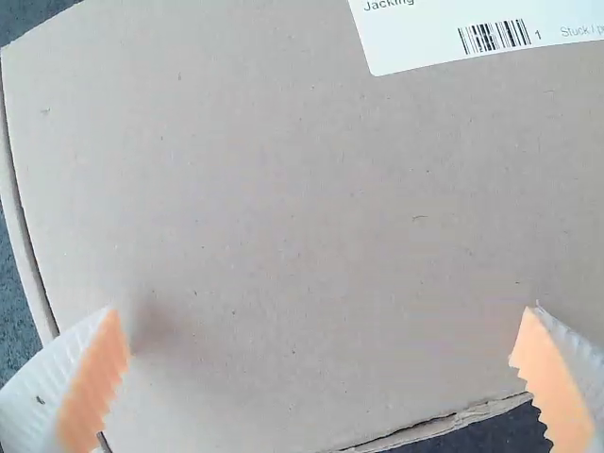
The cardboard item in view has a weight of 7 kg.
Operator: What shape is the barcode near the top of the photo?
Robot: The barcode is roughly rectangular.
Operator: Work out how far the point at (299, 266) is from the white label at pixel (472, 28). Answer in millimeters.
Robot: 84 millimetres
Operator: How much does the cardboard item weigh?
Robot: The cardboard item weighs 7 kg.
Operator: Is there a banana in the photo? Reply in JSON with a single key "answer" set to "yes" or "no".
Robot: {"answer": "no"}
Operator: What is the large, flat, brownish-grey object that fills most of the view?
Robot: It looks like a cardboard box.
